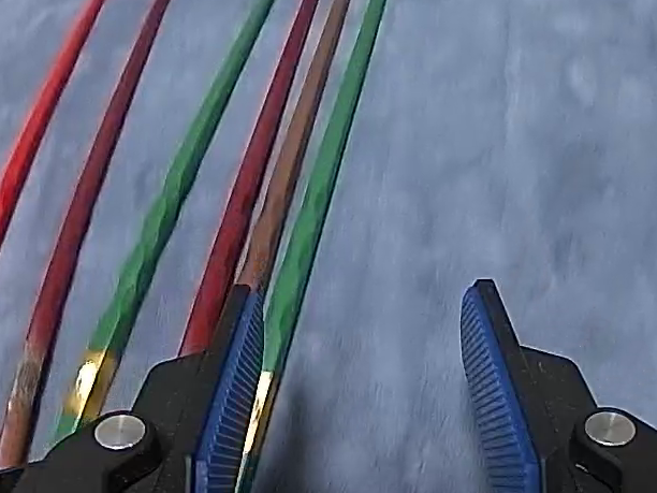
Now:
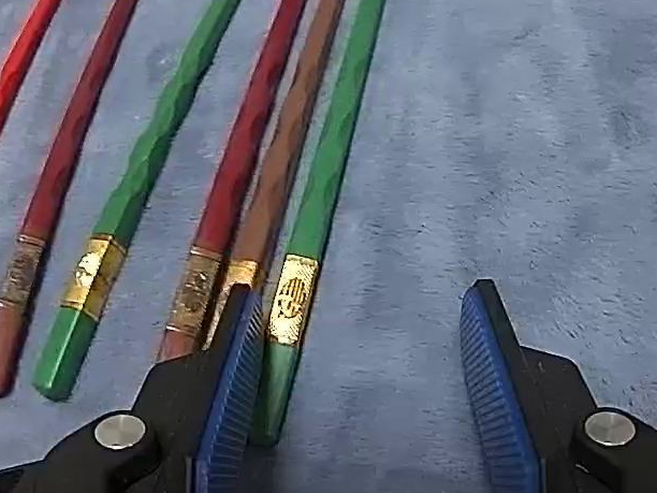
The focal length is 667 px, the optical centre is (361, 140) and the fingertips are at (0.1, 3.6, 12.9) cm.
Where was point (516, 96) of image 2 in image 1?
[467, 222]
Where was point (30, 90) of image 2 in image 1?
[29, 200]
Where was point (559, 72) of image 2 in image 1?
[509, 198]
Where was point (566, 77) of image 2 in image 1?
[514, 204]
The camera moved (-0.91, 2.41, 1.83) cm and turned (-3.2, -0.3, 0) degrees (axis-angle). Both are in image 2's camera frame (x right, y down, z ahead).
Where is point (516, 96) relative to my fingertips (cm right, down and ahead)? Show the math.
In image 1: (467, 222)
Lens distortion: small
Corrected for the turn = (467, 222) rotated by (3.2, 0.3, 0) degrees = (470, 184)
Disparity in y = 184 − 96 = 88 px
Pixels from centre = 184 − 140 = 44 px
Depth = (focal length × move down − pixels from centre × move ahead) / disparity = (667 × 2.41 − 44 × 1.83) / 88 = (1607.47 − 80.52) / 88 = 1526.95 / 88 = 17.4 cm
Right of the camera = (x − centre x) × depth / focal length = (516 − 361) × 17.4 / 667 = 4.0 cm
Down from the camera = (y − centre y) × depth / focal length = (96 − 140) × 17.4 / 667 = -1.1 cm
Offset = (right, down, depth) − fingertips = (4.0, -1.1, 17.4) − (0.1, 3.6, 12.9) = (3.9, -4.7, 4.5) cm
Would the fingertips close on that exact spot? no
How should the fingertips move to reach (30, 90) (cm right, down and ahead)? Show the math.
In image 1: (29, 200)
Lens distortion: too large to triangulate
Depth by eye ≈ 19.1 cm
Right of the camera ≈ -10.4 cm
Down from the camera ≈ -1.6 cm
Offset = (right, down, depth) − fingertips = (-10.4, -1.6, 19.1) − (0.1, 3.6, 12.9) = (-10.5, -5.2, 6.2) cm
Would the fingertips close on that exact spot? no
